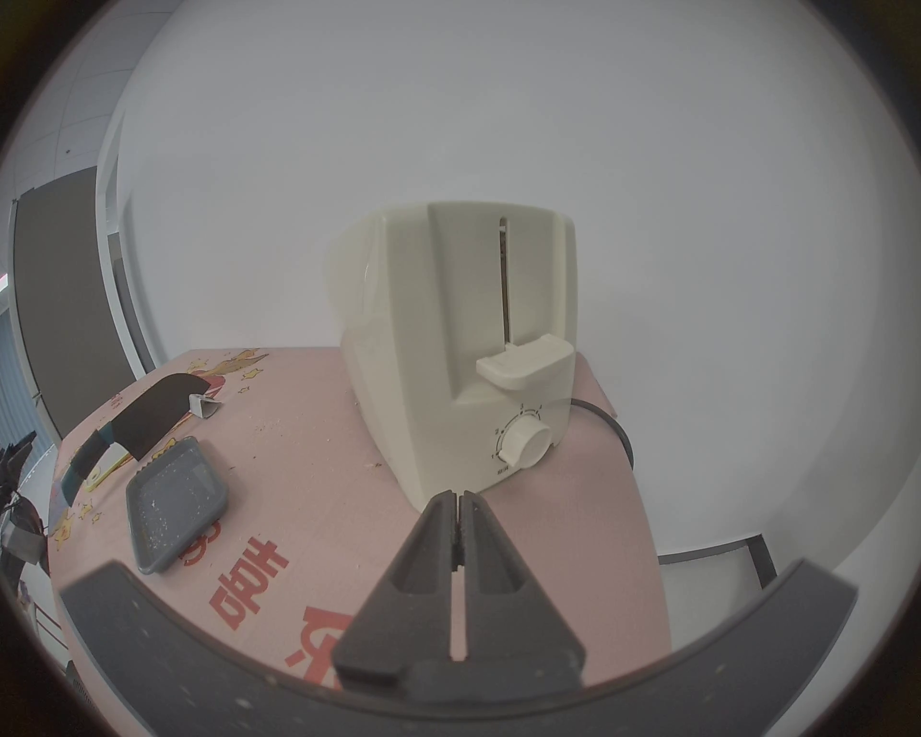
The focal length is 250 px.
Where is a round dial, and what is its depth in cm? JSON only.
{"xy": [525, 441], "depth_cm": 12.4}
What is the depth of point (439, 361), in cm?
9.7
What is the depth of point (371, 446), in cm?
19.3
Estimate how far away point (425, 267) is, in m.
0.081
